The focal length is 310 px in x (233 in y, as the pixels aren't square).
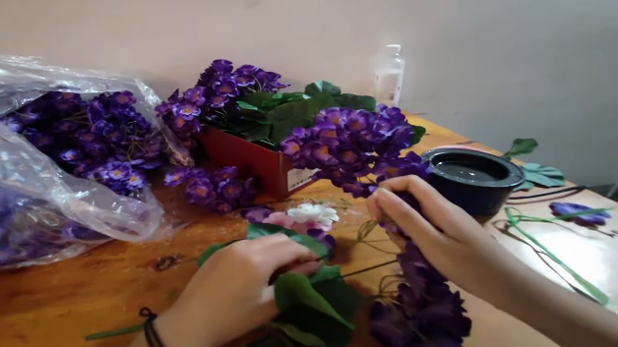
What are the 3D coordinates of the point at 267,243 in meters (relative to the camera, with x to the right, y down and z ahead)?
(-0.036, 0.074, 0.272)

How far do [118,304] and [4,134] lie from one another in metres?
0.336

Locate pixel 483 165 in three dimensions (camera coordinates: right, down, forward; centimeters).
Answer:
(24.3, -2.4, 53.3)

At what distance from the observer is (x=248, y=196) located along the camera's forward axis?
19.09 inches

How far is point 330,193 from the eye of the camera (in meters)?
0.539

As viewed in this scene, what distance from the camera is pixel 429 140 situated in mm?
715

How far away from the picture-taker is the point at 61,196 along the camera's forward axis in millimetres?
301

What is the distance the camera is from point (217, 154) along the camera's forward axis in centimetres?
56.5

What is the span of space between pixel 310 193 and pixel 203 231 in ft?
0.611

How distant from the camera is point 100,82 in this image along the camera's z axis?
51.2 cm

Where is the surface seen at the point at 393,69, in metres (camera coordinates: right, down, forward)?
(0.208, -0.338, 0.779)

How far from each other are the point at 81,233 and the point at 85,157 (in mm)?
213

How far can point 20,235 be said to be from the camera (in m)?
0.362

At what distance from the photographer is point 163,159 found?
0.540m

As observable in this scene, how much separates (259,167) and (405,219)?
28.4 centimetres

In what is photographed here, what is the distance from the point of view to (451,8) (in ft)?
2.479

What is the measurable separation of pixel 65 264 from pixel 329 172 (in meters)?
0.367

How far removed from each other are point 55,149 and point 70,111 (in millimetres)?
103
